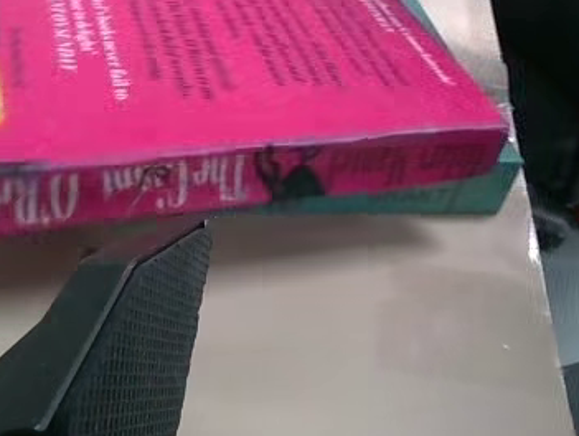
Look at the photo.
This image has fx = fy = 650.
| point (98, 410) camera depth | 0.067 m |
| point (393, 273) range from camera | 0.256 m |
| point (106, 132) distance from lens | 0.202 m |
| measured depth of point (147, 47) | 0.241 m |
